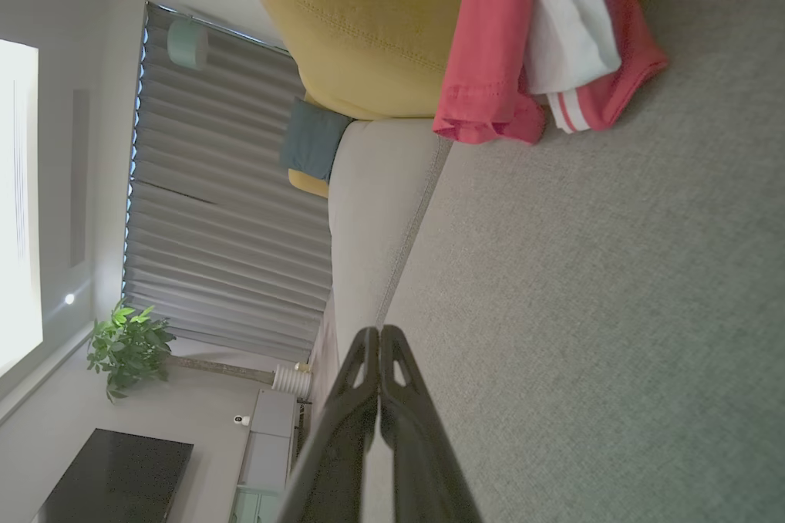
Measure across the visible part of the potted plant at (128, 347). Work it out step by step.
Real size ≈ 64.2 cm
Opposite edges: (109, 319), (151, 380)
Size in the image = √((151 - 109)² + (380 - 319)²) = 74 px
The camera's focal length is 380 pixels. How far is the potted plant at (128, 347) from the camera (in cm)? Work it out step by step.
Depth = focal length · real size / size in the image = 380 · 64.2 / 74 = 329.7 cm
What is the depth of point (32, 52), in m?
2.281
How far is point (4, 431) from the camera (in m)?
2.609
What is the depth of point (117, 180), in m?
3.376
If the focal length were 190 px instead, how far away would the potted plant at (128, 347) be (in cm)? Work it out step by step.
Depth = focal length · real size / size in the image = 190 · 64.2 / 74 = 164.8 cm
